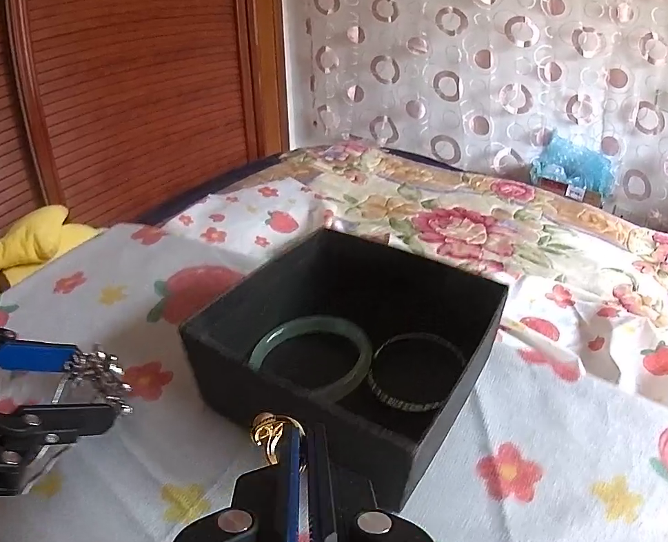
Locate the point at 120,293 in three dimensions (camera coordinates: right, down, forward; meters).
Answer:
(-0.178, 0.014, 0.324)

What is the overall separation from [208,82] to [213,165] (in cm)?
25.9

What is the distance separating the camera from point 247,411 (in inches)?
7.64

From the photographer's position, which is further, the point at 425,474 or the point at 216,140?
the point at 216,140

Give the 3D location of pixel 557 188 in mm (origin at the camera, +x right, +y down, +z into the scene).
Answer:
(935, -373, 1590)

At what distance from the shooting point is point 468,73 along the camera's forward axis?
1747 millimetres

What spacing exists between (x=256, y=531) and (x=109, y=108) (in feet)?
3.411

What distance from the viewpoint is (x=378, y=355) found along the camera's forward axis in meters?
0.241

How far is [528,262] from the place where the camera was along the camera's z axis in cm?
89.9

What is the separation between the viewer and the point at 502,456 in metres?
0.193

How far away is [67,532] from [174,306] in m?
0.188

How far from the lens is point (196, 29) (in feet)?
3.288

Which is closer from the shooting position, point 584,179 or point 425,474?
point 425,474

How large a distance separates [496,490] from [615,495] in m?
0.072

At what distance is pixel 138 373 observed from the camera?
0.802 feet

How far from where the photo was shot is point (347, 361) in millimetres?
242

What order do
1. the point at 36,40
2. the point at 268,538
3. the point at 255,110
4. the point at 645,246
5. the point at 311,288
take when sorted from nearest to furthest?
the point at 268,538 → the point at 311,288 → the point at 36,40 → the point at 645,246 → the point at 255,110
